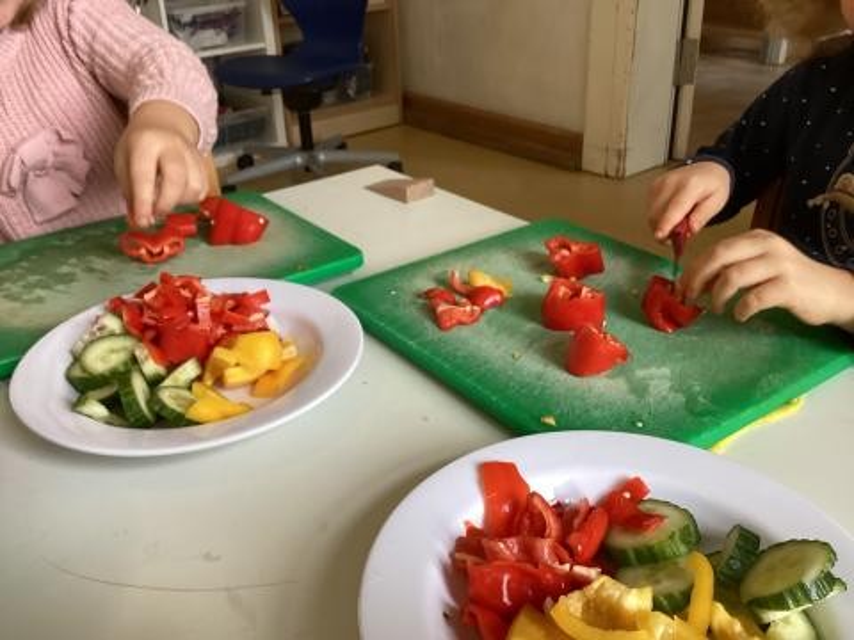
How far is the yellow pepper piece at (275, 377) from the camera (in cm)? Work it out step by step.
Endpoints: (253, 397), (305, 361)
True size ≈ 5.5 cm
Size in the image = √((305 − 253)² + (397 − 361)²) = 63 px
Focal length ≈ 790 px
Distance = focal length × true size / size in the image = 790 × 5.5 / 63 = 69.0 cm
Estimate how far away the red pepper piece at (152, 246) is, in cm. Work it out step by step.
Endpoints: (119, 247), (185, 244)
True size ≈ 7.9 cm
Size in the image = √((185 − 119)² + (247 − 244)²) = 66 px
Distance = focal length × true size / size in the image = 790 × 7.9 / 66 = 94.6 cm
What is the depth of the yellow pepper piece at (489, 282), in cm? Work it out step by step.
Endpoints: (467, 275), (510, 289)
True size ≈ 4.8 cm
Size in the image = √((510 − 467)² + (289 − 275)²) = 45 px
Distance = focal length × true size / size in the image = 790 × 4.8 / 45 = 84.3 cm
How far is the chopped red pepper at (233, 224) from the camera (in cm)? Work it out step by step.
Endpoints: (203, 220), (268, 220)
True size ≈ 8.1 cm
Size in the image = 268 − 203 = 65 px
Distance = focal length × true size / size in the image = 790 × 8.1 / 65 = 98.4 cm
